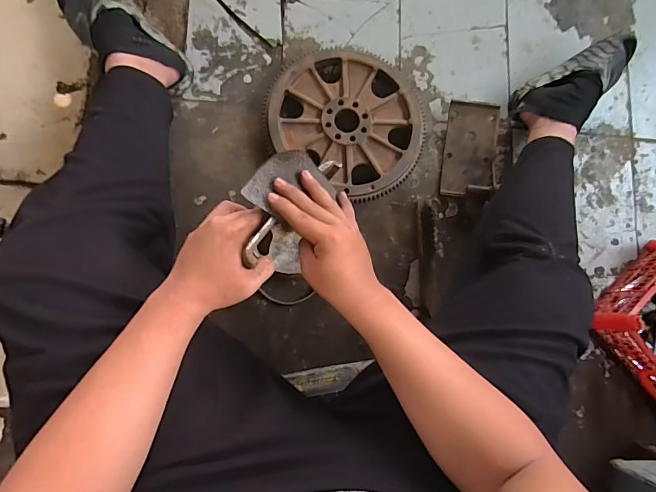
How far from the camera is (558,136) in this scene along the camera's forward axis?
75.9cm

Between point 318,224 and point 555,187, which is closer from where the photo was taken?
point 318,224

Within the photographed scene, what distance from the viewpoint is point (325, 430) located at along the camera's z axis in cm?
48.0

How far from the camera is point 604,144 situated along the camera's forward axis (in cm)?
86.3

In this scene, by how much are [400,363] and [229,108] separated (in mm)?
619

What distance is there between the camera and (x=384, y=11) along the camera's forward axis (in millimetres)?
870

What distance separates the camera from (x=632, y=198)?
33.66 inches

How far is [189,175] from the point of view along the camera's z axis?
813 millimetres

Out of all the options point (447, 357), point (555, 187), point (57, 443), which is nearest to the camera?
point (57, 443)

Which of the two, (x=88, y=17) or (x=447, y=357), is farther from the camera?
(x=88, y=17)

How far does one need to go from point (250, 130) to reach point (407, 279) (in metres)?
0.430

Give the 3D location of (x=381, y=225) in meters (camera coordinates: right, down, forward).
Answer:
(0.111, -0.042, 0.839)

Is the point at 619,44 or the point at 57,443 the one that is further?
the point at 619,44

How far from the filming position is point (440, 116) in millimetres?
858

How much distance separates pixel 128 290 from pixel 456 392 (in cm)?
40.1

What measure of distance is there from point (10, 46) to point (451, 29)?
2.789 ft

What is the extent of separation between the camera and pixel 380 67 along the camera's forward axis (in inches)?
32.18

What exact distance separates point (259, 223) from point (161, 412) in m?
0.216

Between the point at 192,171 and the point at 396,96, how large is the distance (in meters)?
0.425

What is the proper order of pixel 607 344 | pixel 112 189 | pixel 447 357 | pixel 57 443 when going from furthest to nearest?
pixel 607 344 > pixel 112 189 > pixel 447 357 > pixel 57 443

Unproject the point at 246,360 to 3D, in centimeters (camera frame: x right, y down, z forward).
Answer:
(-10.0, 14.3, 52.9)

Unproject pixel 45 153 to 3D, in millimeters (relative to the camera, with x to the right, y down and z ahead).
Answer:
(-516, -171, 811)

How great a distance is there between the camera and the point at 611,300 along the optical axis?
2.631 ft
